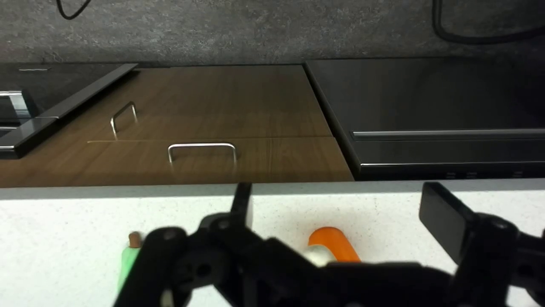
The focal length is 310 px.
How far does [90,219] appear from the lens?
408 mm

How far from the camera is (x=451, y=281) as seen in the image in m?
0.08

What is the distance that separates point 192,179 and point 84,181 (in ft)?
0.51

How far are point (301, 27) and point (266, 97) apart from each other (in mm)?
450

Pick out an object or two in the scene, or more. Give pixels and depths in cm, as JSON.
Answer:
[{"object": "plushie", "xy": [318, 253], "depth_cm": 30.9}, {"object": "cup", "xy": [334, 241], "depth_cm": 38.8}]

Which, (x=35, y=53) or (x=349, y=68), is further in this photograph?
(x=35, y=53)

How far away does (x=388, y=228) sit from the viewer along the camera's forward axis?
1.381 feet

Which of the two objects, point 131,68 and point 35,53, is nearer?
point 131,68

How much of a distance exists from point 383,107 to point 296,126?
0.19m

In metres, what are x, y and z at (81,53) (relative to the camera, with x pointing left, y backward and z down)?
(0.690, -1.125, -0.362)

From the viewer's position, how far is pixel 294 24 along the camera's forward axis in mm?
1081

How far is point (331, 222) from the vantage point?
1.361ft

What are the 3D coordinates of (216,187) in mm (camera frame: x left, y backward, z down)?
(76, -410, 44)

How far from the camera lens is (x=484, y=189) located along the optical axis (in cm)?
39.7

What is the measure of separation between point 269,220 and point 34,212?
302mm

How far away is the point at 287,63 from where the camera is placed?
114.5 centimetres

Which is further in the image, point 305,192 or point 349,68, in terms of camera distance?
point 349,68

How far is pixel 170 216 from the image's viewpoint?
1.338ft
